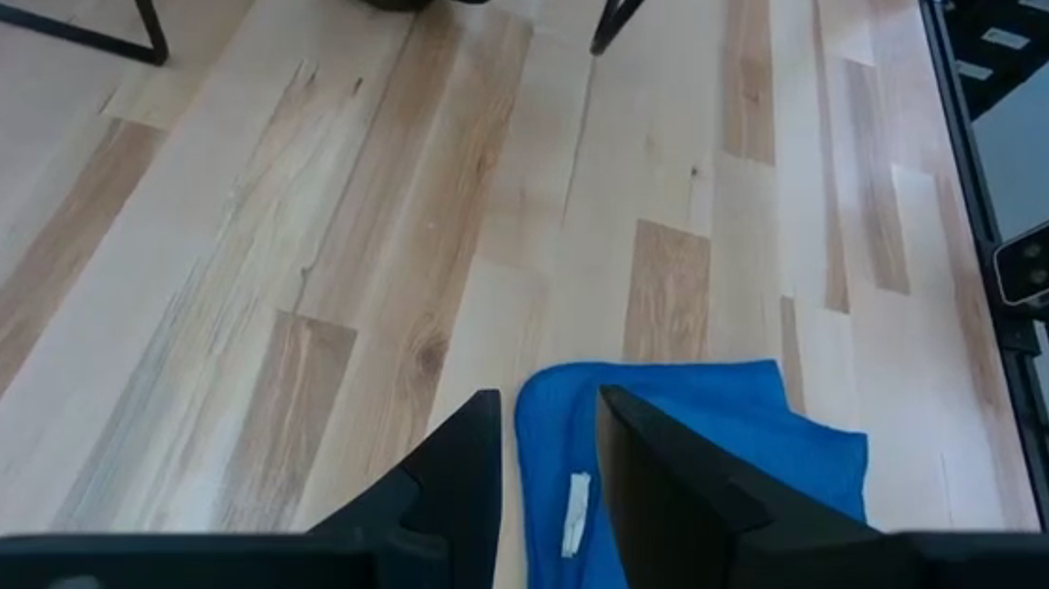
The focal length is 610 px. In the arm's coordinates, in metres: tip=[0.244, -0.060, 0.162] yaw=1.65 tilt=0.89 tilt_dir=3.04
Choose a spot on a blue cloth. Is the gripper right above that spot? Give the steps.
Blue cloth: at (729, 398)
Spot straight below the gripper: (427, 554)
Error right in the picture ~ 0.148 m
Error up in the picture ~ 0.075 m
Picture right, in the arm's axes = (cos(yaw), sin(yaw)) = (cos(1.65), sin(1.65)) = (-0.079, 0.997)
Picture up, in the arm's axes = (-sin(yaw), cos(yaw)) = (-0.997, -0.079)
Move = error right * picture right + error up * picture up = 0.148 * (-0.079, 0.997) + 0.075 * (-0.997, -0.079) = (-0.086, 0.142) m
New position = tip + move = (0.244, -0.060) + (-0.086, 0.142) = (0.158, 0.082) m
Distance to move = sqrt((-0.086)**2 + 0.142**2) = 0.166 m
Lined up (within 0.02 m)? 0.166 >= 0.02, so no
